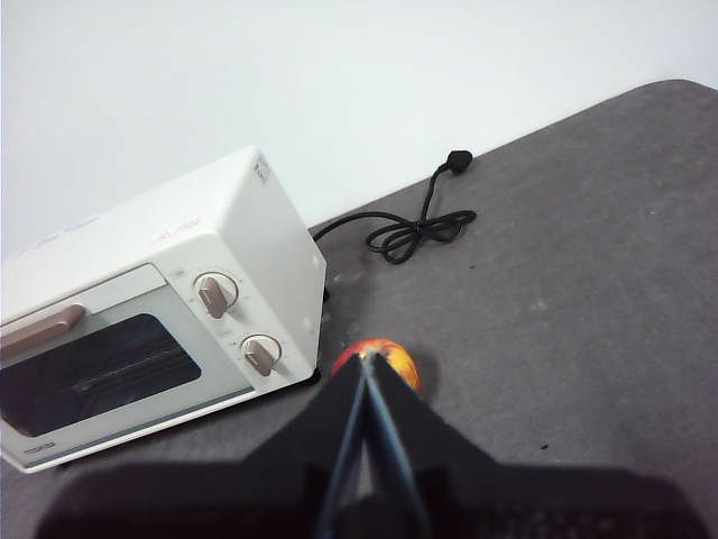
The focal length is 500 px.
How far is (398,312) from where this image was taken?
1.849 feet

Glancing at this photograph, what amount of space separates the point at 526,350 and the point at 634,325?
8.8 centimetres

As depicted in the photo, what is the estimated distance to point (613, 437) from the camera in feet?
1.151

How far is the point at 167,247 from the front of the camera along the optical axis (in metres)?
0.403

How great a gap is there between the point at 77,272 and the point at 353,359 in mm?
409

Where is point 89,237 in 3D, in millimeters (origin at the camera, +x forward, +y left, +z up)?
(525, 288, 31)

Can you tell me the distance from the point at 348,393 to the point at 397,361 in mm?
320

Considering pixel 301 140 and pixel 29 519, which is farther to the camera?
pixel 301 140

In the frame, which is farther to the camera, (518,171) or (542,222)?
(518,171)

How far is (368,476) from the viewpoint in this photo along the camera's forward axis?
0.395 metres

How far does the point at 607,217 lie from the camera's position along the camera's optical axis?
544 mm

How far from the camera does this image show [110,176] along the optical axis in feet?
2.590

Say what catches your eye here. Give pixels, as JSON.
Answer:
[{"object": "apple", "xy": [397, 361]}]

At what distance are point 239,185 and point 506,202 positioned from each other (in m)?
0.347

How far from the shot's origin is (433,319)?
0.530 metres

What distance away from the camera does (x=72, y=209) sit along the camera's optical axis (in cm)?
82.0

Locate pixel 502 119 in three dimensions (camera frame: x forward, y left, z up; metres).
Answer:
(0.762, -0.201, 0.223)

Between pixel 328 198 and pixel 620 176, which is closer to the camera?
pixel 620 176
